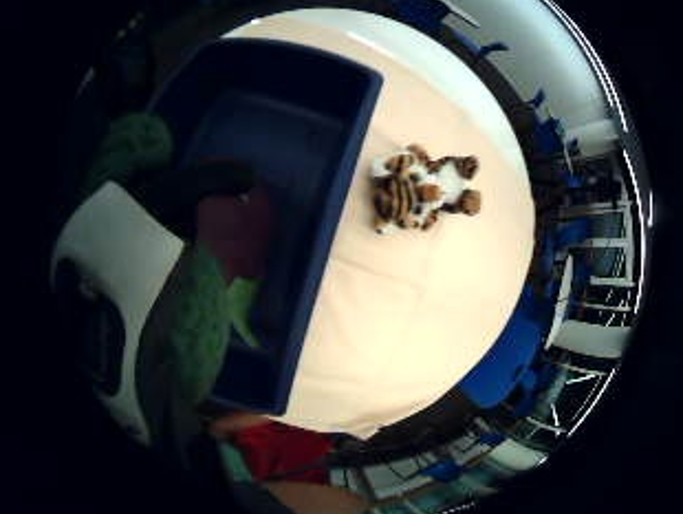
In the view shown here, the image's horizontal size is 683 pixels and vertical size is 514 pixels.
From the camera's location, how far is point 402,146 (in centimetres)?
23.2

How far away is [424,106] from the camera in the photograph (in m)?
0.24

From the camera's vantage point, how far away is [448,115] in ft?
0.82

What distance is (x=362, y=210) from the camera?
227 millimetres

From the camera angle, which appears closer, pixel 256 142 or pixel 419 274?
pixel 256 142

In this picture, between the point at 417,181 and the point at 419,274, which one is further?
the point at 419,274

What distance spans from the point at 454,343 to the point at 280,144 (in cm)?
49.8

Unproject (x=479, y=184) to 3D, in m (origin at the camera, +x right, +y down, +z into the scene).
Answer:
(0.312, -0.161, 0.282)

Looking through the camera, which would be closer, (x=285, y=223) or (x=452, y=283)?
(x=285, y=223)

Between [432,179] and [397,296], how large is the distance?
0.591ft

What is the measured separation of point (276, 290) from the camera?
20.7cm

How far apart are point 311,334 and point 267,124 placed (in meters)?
0.31

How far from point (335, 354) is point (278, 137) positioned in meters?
0.33

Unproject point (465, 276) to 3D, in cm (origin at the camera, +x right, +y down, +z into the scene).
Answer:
(25.4, 4.4, 28.8)

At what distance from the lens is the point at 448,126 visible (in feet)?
0.83

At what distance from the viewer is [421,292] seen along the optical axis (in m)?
0.26

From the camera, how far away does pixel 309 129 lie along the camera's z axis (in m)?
0.19

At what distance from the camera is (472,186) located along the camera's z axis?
0.28m

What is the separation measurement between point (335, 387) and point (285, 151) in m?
0.38

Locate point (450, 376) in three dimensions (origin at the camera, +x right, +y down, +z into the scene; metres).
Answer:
(0.276, 0.310, 0.317)

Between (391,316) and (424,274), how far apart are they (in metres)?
0.09
